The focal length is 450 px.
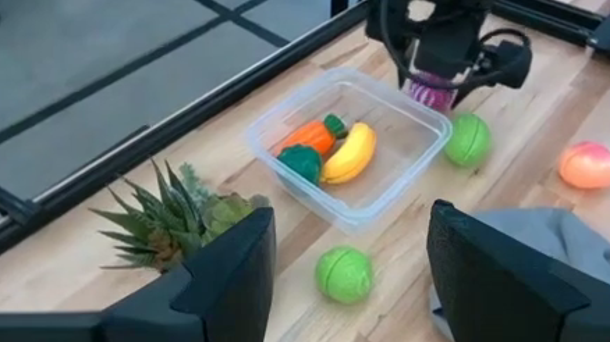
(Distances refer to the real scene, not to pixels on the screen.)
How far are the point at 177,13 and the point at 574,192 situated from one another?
7.474ft

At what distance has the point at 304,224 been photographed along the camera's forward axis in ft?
1.56

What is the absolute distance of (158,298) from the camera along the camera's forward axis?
64 mm

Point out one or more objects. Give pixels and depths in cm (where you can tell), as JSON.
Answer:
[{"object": "yellow banana", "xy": [347, 153], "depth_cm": 49.6}, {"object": "orange carrot", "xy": [308, 135], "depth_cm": 50.7}, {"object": "tupperware", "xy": [399, 170]}]

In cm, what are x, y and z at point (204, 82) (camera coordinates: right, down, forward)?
(-44.4, -39.0, 196.8)

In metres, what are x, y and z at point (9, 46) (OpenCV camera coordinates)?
(-1.474, -0.621, 2.199)

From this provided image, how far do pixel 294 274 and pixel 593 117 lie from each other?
0.43 meters

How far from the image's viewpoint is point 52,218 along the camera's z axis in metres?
0.49

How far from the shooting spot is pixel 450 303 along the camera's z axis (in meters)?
0.09

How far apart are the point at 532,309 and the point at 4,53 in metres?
2.64

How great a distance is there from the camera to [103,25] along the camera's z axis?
2.29 meters

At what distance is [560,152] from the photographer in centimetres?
52.9

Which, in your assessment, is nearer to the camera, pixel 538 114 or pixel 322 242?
pixel 322 242

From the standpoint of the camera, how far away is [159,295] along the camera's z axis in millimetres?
65

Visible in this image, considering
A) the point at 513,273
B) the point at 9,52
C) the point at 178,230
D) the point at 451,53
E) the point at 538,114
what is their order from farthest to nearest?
the point at 9,52
the point at 538,114
the point at 451,53
the point at 178,230
the point at 513,273

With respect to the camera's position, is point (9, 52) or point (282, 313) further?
point (9, 52)

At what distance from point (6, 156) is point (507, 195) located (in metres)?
1.83

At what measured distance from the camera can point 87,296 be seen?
0.43 metres
